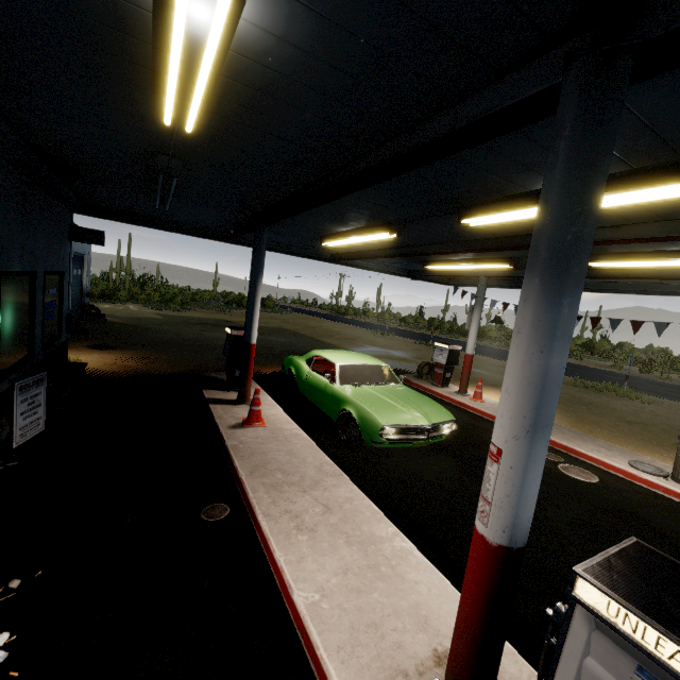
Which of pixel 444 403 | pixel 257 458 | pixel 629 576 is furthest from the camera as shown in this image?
pixel 444 403

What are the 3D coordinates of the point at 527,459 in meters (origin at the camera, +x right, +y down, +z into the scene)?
(0.99, 0.63, 1.79)

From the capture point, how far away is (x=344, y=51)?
2.11 meters

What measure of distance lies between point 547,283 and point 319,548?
10.9ft

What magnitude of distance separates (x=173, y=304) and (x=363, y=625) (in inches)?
1577

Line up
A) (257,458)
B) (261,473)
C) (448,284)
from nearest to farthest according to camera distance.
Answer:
(261,473)
(257,458)
(448,284)

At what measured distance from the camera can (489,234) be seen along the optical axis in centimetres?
617

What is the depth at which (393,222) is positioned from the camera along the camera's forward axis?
6266 millimetres

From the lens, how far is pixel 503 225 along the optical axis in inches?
216

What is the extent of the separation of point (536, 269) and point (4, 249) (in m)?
6.47

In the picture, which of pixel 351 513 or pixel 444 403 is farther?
pixel 444 403

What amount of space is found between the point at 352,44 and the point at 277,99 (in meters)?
0.92

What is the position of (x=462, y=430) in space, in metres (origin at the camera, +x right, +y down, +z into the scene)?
(3.02, 2.23, 8.36)

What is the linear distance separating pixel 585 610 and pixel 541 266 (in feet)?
5.30

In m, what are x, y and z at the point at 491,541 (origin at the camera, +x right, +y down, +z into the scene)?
(0.84, 1.12, 1.89)

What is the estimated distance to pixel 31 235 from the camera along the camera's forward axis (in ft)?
18.8

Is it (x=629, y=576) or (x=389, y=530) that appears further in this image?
(x=389, y=530)

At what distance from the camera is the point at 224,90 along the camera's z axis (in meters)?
2.72

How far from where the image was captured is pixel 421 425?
19.4 feet

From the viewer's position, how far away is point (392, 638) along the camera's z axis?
270cm

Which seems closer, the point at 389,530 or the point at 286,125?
the point at 286,125

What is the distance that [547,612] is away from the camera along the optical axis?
1827 millimetres

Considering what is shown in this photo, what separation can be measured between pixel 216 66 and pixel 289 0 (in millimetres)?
900
